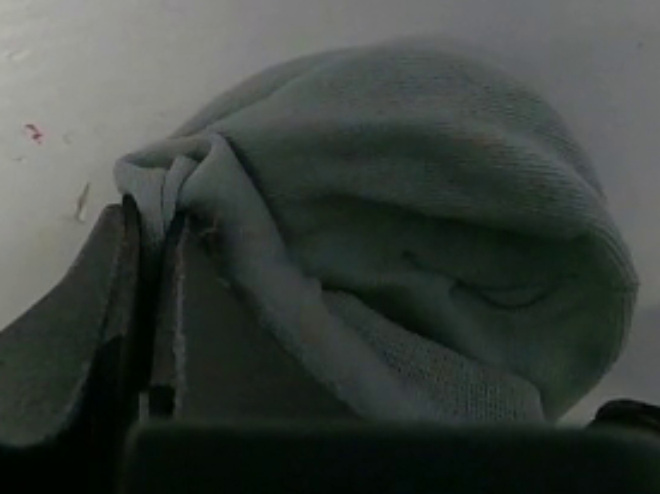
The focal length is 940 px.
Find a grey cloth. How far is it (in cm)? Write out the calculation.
Pixel: (421, 238)
Edge pixels: (238, 87), (600, 376)
Size in pixels = sqrt((600 - 238)**2 + (376 - 87)**2) = 463 px
Actual size ~ 7.9 cm
Distance from the camera = focal length * actual size / size in pixels = 940 * 7.9 / 463 = 16.0 cm
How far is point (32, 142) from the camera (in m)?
0.156
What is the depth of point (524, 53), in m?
0.159
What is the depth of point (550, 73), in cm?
16.0
